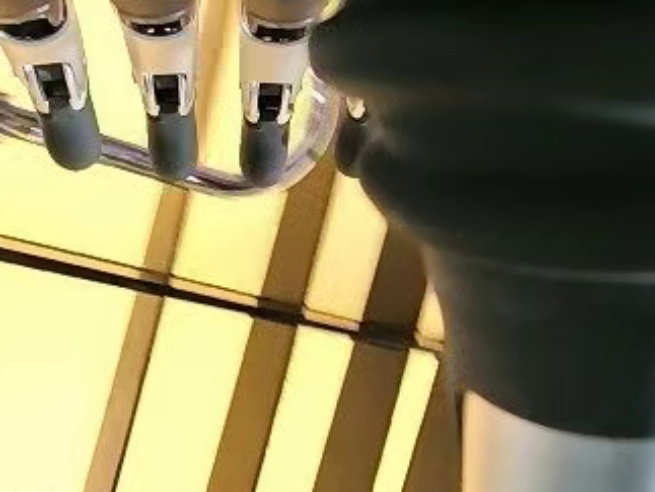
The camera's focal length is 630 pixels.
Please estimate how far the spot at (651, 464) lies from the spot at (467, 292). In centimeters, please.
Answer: 2.5
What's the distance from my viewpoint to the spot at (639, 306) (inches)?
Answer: 2.6
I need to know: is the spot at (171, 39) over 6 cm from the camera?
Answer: Yes
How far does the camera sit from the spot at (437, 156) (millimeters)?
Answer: 67
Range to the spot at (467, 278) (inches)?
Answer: 2.8
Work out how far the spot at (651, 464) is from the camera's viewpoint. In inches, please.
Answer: 2.8
